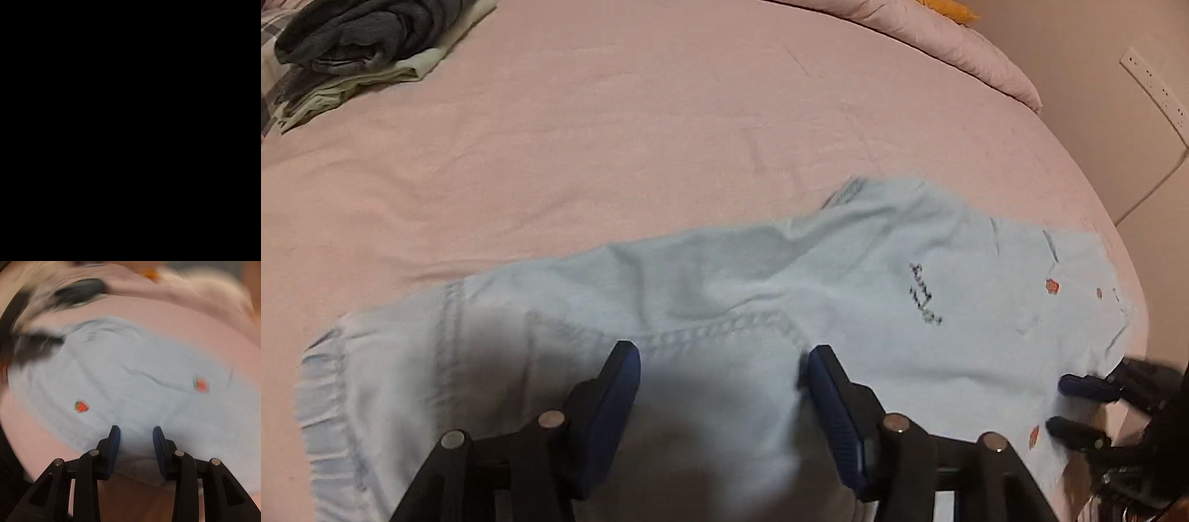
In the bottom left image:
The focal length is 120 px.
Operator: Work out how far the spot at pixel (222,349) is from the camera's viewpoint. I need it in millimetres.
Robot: 141 millimetres
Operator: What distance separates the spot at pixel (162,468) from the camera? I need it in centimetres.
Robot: 7 centimetres
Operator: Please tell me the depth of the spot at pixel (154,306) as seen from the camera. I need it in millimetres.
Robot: 230 millimetres
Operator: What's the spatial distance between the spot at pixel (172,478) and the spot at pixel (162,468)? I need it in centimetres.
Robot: 1 centimetre
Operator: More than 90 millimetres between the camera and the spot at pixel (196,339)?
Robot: yes
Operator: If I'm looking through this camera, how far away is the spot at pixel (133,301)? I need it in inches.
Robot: 10 inches
